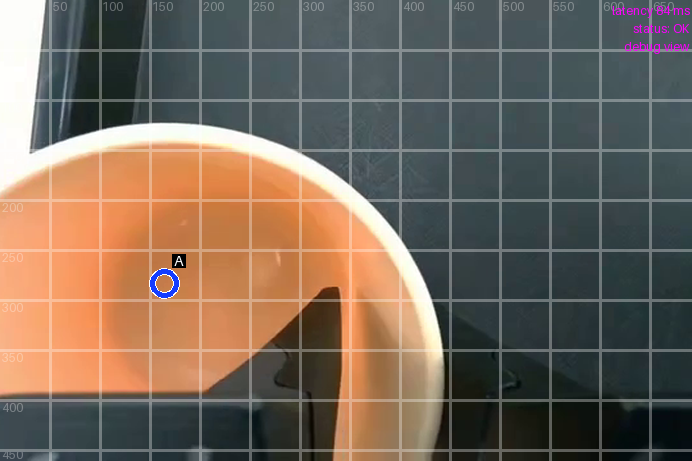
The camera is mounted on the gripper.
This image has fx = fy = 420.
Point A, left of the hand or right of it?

left

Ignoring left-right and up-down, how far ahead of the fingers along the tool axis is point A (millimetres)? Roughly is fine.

23

